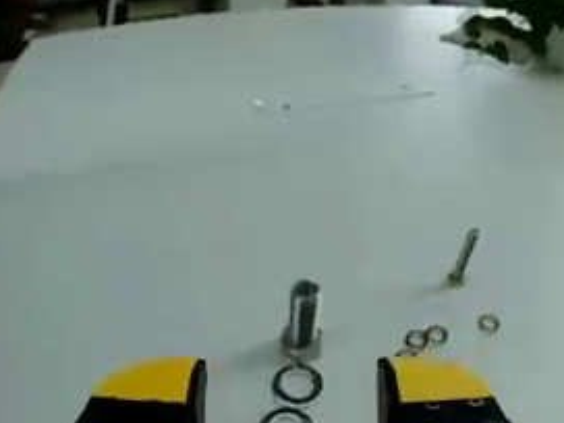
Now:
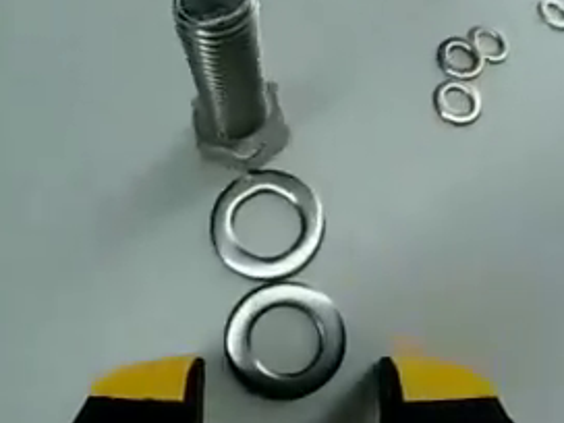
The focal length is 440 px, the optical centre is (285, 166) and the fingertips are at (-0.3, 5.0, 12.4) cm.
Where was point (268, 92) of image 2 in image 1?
[317, 331]
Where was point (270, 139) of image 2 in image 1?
[312, 352]
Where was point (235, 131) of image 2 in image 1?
[299, 343]
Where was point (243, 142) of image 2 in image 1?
[300, 349]
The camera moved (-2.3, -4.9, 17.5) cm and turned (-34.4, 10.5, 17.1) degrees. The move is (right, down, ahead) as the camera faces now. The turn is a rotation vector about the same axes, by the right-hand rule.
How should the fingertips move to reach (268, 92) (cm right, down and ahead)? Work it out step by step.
In image 1: (317, 331)
Lens distortion: too large to triangulate
Depth ≈ 14.2 cm
Right of the camera = (x - centre x) * depth / focal length = (268 - 285) * 14.2 / 440 = -0.5 cm
Down from the camera = (y - centre y) * depth / focal length = (92 - 166) * 14.2 / 440 = -2.4 cm
Offset = (right, down, depth) - fingertips = (-0.5, -2.4, 14.2) - (-0.3, 5.0, 12.4) = (-0.2, -7.4, 1.8) cm
Between the fingers? no
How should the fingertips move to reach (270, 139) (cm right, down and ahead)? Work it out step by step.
In image 1: (312, 352)
Lens distortion: too large to triangulate
Depth ≈ 14.1 cm
Right of the camera = (x - centre x) * depth / focal length = (270 - 285) * 14.1 / 440 = -0.5 cm
Down from the camera = (y - centre y) * depth / focal length = (139 - 166) * 14.1 / 440 = -0.9 cm
Offset = (right, down, depth) - fingertips = (-0.5, -0.9, 14.1) - (-0.3, 5.0, 12.4) = (-0.2, -5.9, 1.7) cm
Between the fingers? no
